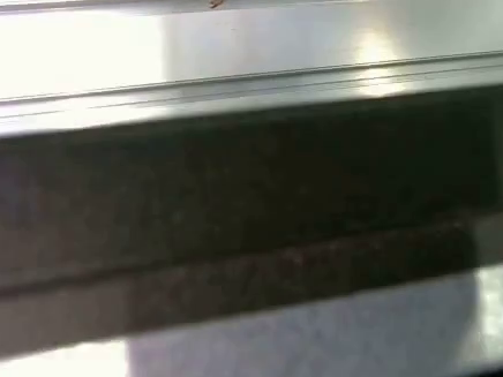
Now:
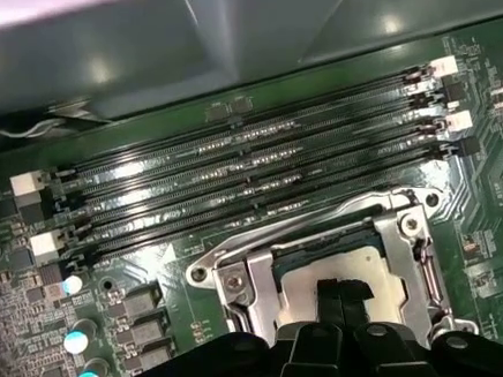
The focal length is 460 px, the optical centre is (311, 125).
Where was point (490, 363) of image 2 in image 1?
on the gripper
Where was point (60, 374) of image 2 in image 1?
out of view
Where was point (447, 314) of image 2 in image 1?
out of view
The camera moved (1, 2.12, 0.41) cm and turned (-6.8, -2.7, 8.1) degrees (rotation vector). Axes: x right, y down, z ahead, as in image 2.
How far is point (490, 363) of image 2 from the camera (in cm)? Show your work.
Match in image 1: it moves with the camera, so can't triangulate
Estimated depth: about 10.0 cm
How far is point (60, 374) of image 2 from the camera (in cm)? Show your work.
Match in image 1: out of view, so can't triangulate
Estimated depth: about 16.2 cm
